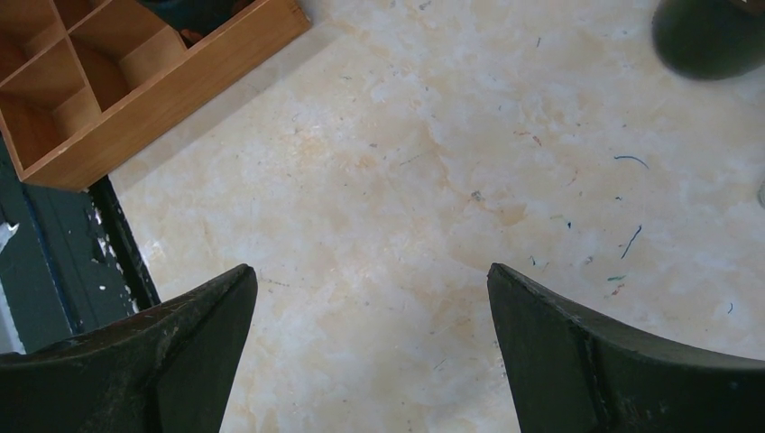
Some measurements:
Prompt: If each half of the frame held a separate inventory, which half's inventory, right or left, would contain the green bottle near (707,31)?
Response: right

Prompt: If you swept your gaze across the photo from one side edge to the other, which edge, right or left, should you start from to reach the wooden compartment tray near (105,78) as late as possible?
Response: right

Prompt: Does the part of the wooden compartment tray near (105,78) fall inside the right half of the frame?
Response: no

